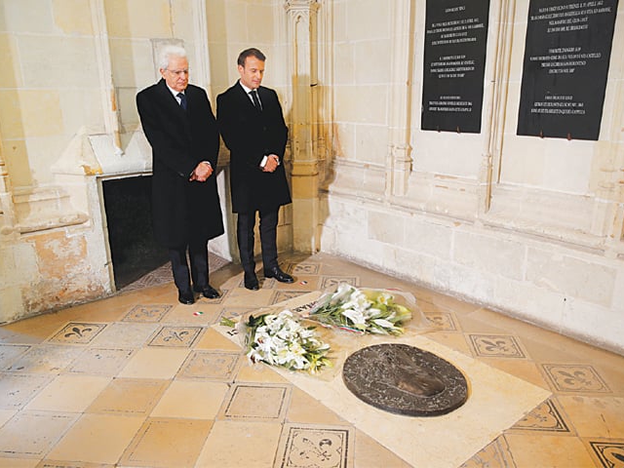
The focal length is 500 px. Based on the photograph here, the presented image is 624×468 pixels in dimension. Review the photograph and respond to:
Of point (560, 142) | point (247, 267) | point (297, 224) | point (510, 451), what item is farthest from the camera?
point (297, 224)

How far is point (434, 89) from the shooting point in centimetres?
372

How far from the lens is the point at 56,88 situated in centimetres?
343

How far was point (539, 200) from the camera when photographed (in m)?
3.22

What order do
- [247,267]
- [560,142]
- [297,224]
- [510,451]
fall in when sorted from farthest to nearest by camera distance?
[297,224]
[247,267]
[560,142]
[510,451]

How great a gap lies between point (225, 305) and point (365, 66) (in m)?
2.26

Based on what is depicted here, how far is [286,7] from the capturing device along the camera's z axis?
14.0ft

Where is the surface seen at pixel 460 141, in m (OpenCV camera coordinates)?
(1.08, -0.67, 3.64)

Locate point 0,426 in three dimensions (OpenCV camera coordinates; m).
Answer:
(-1.46, 0.90, 2.37)

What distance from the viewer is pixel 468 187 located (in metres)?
3.62

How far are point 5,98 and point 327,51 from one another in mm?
2514

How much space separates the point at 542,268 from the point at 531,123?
93cm

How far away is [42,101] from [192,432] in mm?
2474

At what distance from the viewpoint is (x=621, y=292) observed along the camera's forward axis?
2836 mm

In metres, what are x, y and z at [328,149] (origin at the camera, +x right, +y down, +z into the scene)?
(0.15, -0.79, 4.66)

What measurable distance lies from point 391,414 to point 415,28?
9.23 feet

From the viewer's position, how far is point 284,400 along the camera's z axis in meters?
2.50

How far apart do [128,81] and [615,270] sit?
3456 mm

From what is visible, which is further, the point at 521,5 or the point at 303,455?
the point at 521,5

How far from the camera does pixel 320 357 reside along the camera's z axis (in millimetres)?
2773

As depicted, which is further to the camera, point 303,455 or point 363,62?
point 363,62

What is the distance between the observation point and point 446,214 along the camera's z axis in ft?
12.1
